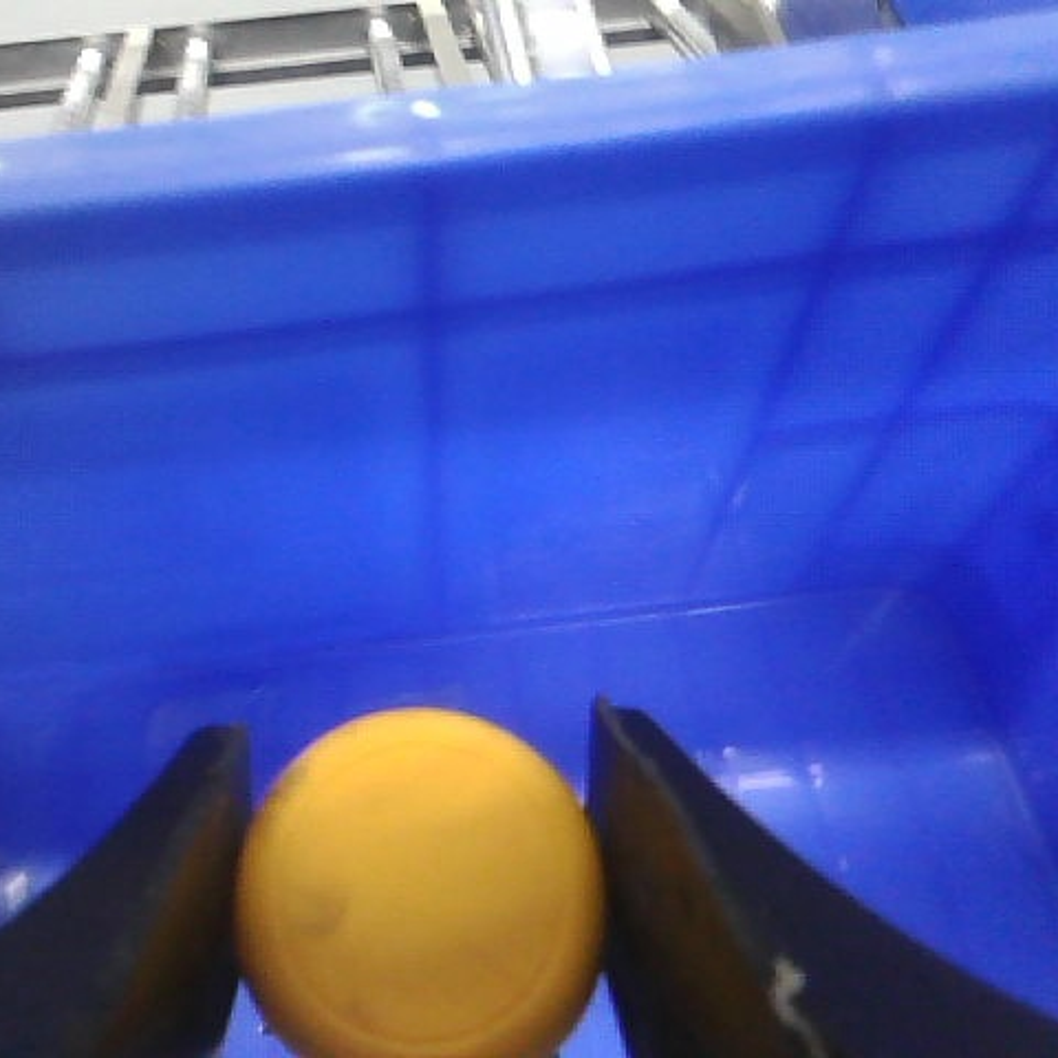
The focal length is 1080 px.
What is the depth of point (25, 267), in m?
0.153
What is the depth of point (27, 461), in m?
0.189
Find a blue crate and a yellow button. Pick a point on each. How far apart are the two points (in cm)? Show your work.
Blue crate: at (677, 391), depth ~ 19.3 cm
Yellow button: at (422, 909), depth ~ 9.8 cm
Gap in the image plane ~ 7.3 cm
Depth gap = 19.3 - 9.8 = 9.5 cm
Distance = sqrt(gap in the image plane**2 + depth gap**2) = sqrt(7.3**2 + 9.5**2) = 12.0 cm
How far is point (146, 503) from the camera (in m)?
0.204
